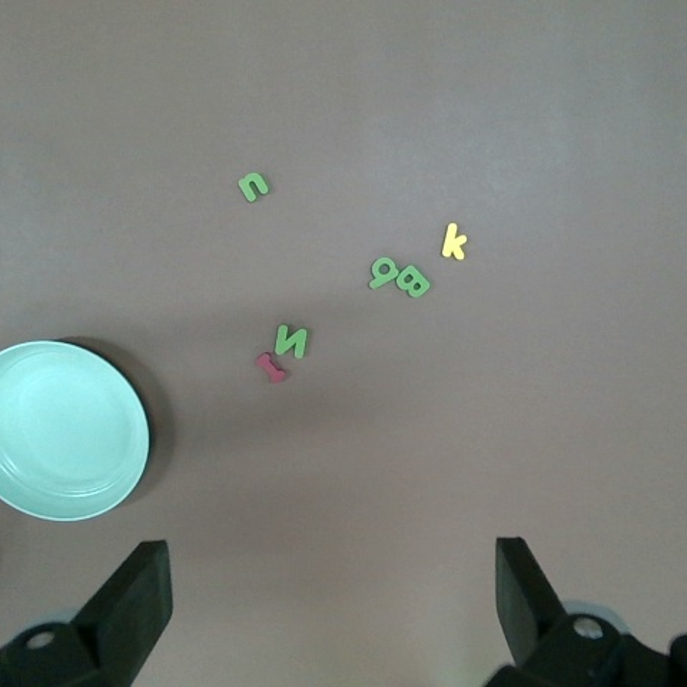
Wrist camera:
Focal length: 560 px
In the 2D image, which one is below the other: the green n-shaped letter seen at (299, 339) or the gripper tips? the gripper tips
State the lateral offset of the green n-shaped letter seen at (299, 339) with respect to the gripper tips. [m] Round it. 0.06 m left
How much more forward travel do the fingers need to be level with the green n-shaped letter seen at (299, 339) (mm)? 419 mm
